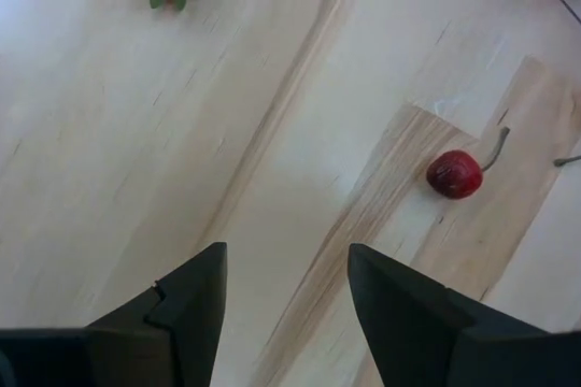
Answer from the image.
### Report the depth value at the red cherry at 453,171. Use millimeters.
159 millimeters.

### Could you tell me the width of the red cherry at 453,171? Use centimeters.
2.2 centimeters.

